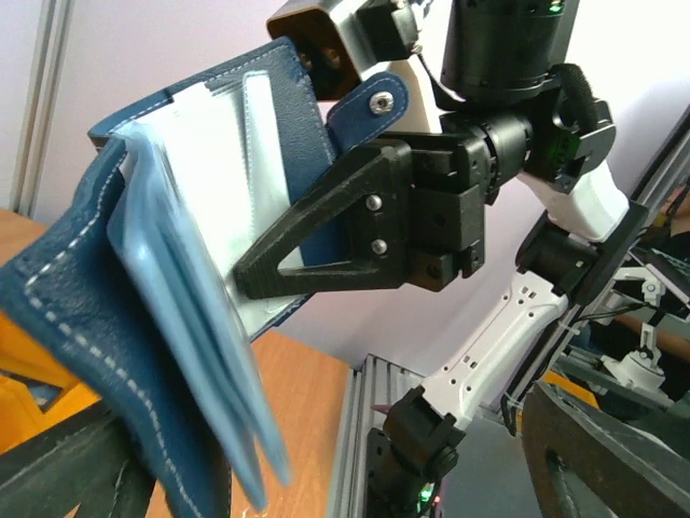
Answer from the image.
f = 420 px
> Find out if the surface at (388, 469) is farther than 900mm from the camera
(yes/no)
no
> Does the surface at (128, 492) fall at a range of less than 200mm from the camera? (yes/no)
yes
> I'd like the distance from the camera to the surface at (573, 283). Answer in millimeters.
456mm
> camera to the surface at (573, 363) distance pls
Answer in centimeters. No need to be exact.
126cm
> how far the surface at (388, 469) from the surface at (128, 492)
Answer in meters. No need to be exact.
0.49m
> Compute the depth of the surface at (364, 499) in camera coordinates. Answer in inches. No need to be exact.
20in
